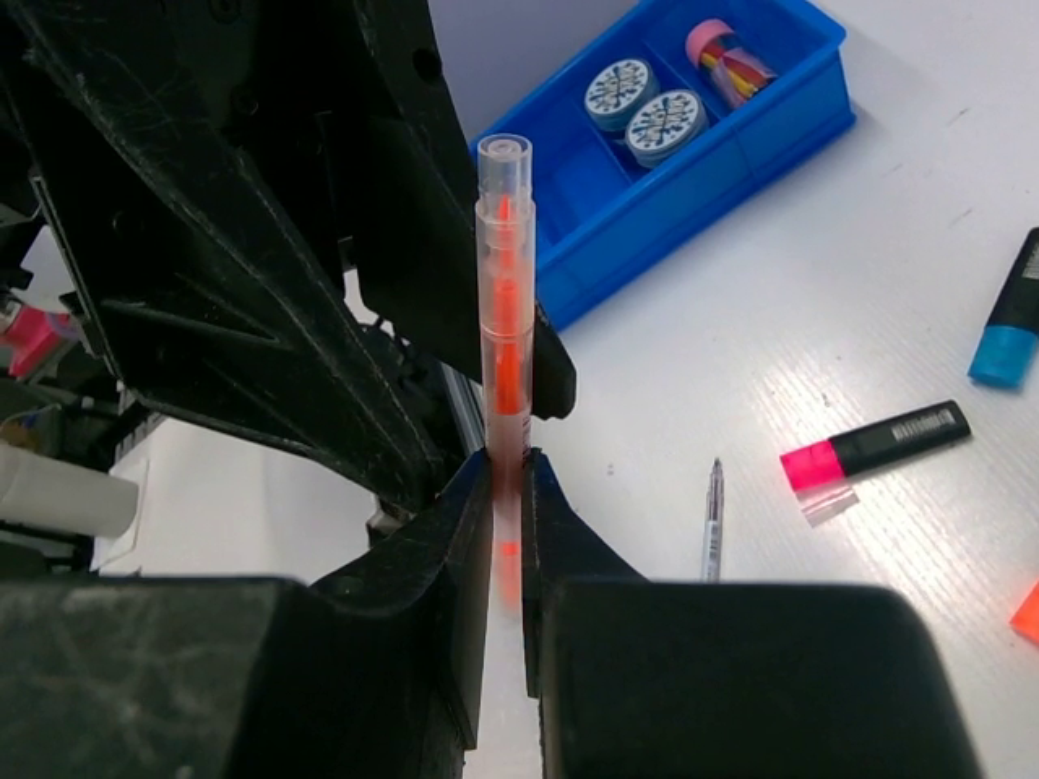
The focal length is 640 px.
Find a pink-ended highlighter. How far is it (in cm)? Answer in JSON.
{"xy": [879, 445], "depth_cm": 37.9}
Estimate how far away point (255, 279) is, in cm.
11.4
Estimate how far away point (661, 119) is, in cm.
50.1
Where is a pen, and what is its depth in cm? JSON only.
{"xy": [716, 494], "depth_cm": 43.4}
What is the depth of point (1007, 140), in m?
0.425
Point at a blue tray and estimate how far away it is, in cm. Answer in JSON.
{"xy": [611, 215], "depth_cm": 47.9}
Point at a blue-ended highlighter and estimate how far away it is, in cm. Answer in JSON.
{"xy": [1008, 344], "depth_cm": 36.3}
